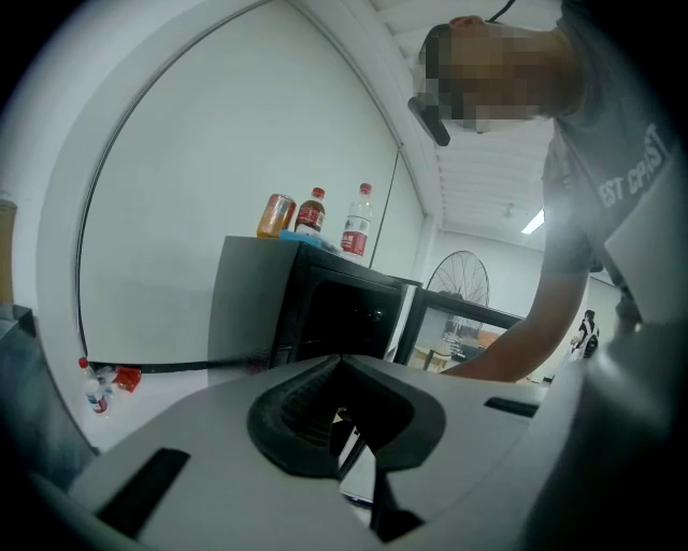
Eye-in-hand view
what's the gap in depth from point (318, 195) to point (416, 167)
5 ft.
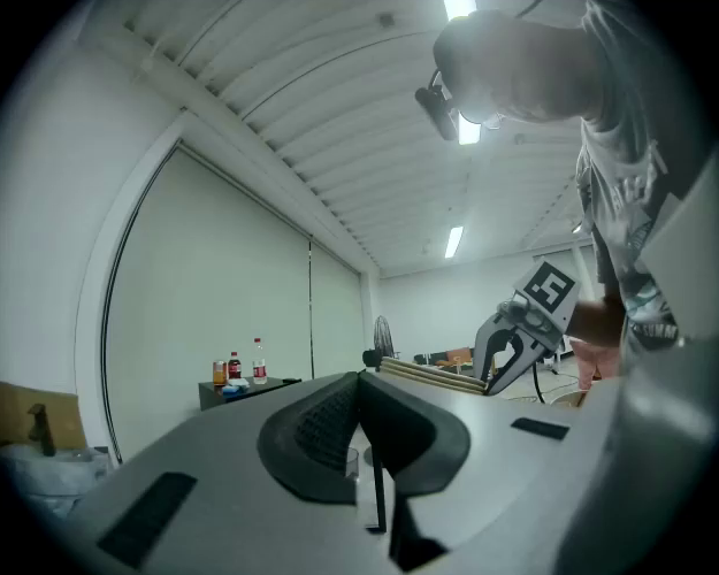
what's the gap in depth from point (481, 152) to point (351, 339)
5 ft.
